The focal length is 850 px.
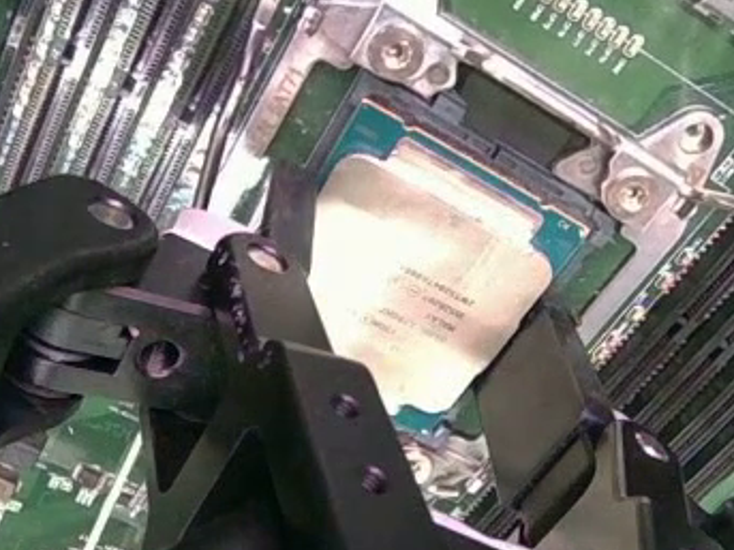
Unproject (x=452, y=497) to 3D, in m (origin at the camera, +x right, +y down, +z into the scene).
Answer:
(0.019, 0.048, 0.182)

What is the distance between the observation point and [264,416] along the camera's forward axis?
0.088 meters

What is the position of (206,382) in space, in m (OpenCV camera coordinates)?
(-0.021, 0.014, 0.110)

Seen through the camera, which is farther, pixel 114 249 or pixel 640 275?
pixel 640 275

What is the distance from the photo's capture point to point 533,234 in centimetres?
14.6

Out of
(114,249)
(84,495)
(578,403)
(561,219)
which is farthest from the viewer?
(84,495)

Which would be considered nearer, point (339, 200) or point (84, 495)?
point (339, 200)

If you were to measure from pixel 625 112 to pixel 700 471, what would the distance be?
0.082 metres

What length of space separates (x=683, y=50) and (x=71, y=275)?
0.333 ft

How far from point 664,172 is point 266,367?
86 mm

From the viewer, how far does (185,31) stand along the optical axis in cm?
13.7

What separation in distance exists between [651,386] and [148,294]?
10.6 cm

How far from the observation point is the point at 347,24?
136 mm

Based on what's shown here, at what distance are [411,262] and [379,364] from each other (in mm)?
20

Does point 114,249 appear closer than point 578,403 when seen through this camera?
Yes

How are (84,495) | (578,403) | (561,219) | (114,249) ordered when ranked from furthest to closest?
(84,495), (561,219), (578,403), (114,249)

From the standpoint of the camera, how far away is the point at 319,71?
5.52 inches

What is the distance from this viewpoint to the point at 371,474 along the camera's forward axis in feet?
0.260

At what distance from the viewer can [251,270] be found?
0.359ft

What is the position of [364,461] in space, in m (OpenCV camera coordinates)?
(0.000, 0.018, 0.080)

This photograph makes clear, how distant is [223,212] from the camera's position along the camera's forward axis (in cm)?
15.2

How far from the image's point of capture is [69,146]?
0.146 metres
